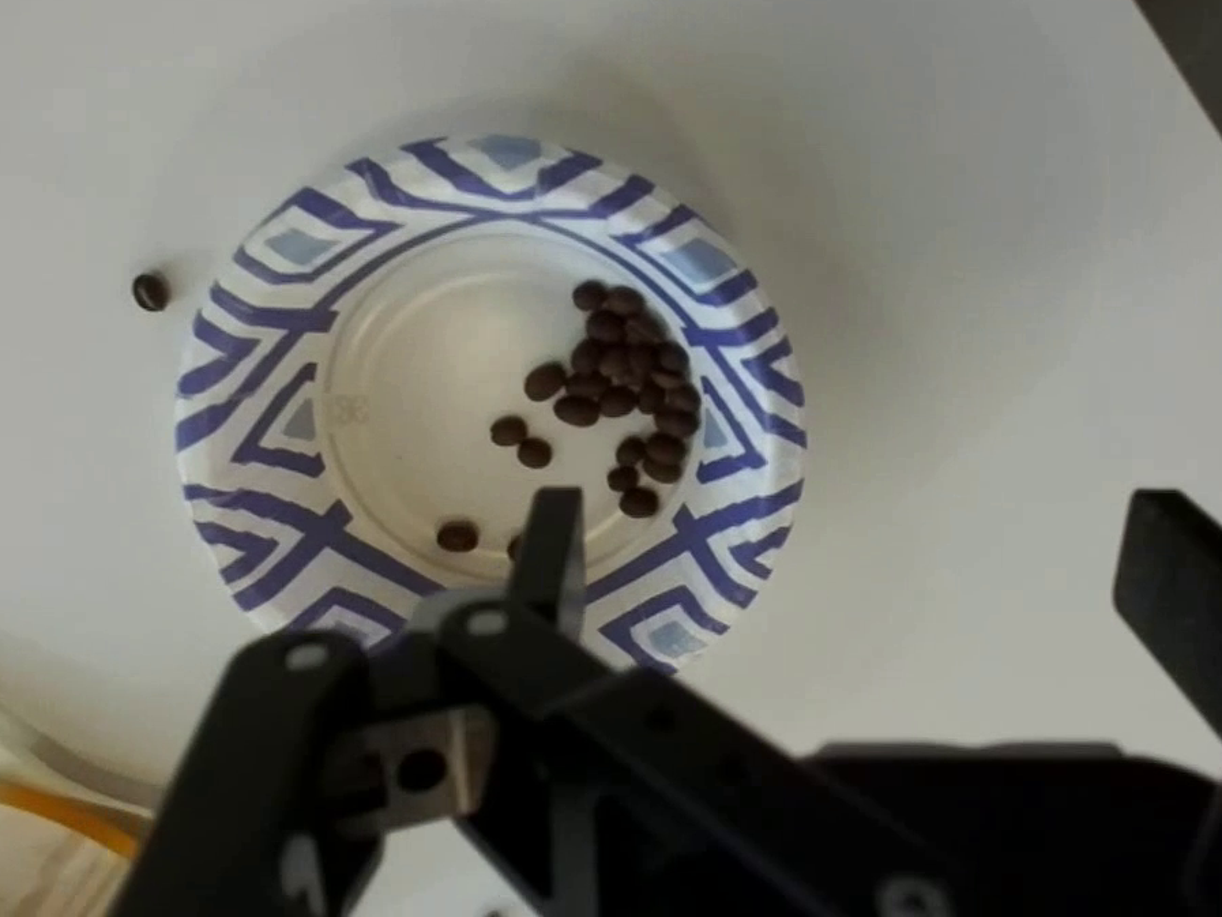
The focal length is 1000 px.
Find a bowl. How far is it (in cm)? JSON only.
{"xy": [409, 357], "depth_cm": 27.1}
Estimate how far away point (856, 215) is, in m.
0.27
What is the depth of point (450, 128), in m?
0.25
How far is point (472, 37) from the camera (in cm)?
24.7
